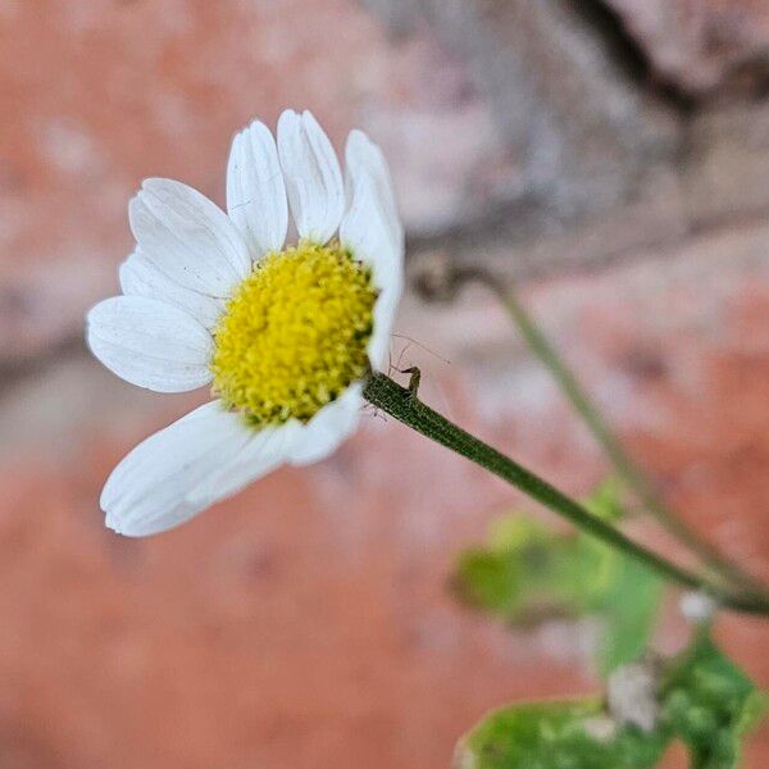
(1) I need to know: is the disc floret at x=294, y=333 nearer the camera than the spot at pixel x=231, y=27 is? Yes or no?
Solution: Yes.
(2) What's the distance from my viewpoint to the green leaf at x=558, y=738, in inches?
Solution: About 4.0 in.
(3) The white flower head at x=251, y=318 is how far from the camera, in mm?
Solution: About 89 mm.
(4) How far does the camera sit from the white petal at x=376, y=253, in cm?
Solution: About 8.5 cm.
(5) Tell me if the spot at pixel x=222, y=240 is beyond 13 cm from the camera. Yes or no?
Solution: No.
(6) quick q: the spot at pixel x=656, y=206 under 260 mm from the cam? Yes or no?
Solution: Yes.
